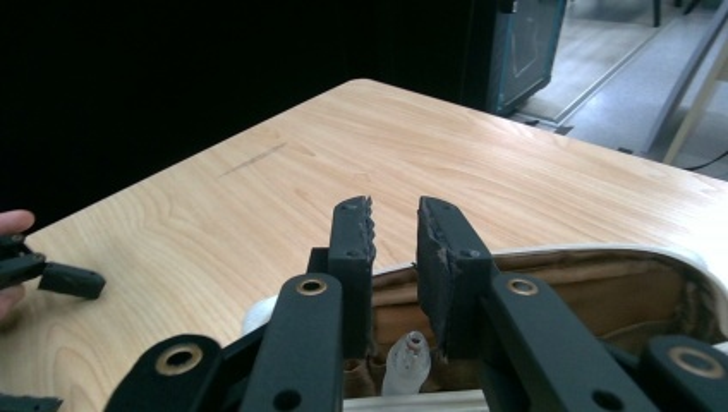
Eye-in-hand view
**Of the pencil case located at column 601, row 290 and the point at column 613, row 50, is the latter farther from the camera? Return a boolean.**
true

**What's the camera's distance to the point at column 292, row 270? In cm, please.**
29.8 cm

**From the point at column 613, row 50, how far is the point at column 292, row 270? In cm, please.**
261.9 cm

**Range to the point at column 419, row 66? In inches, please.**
54.4 in

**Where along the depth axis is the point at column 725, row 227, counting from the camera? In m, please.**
0.287 m

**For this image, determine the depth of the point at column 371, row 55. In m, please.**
1.466 m

